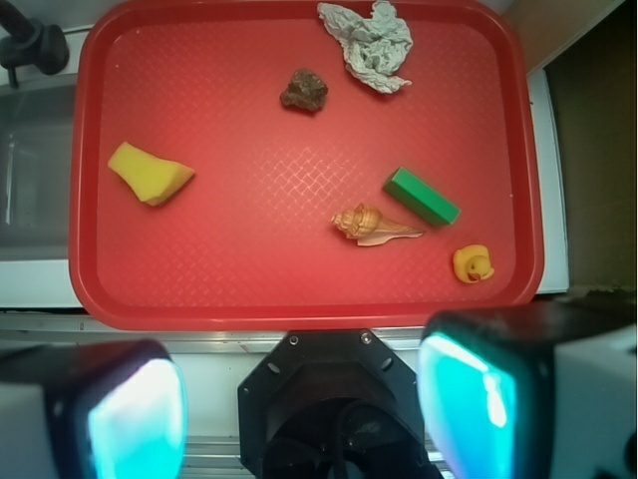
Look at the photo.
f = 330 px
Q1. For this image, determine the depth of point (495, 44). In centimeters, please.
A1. About 29 centimeters.

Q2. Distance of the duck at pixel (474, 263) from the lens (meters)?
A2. Roughly 0.27 meters from the viewpoint.

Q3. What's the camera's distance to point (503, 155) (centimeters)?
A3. That's 30 centimeters.

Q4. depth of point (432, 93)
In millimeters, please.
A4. Point (432, 93) sits about 297 millimeters away.

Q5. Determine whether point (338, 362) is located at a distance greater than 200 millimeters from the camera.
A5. Yep.

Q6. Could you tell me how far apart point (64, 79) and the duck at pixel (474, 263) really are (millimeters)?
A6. It's about 414 millimeters.

